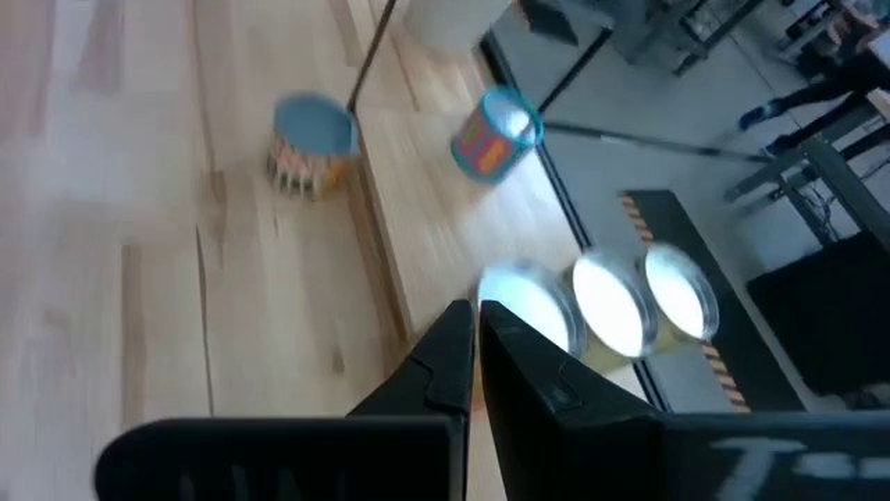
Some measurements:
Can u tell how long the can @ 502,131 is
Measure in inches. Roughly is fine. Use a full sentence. Based on the photo, the length of the can @ 502,131 is estimated at 3 inches.
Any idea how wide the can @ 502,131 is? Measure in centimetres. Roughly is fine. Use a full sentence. The can @ 502,131 has a width of 6 centimetres.
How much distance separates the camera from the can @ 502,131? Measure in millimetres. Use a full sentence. The range from the camera to the can @ 502,131 is 373 millimetres.
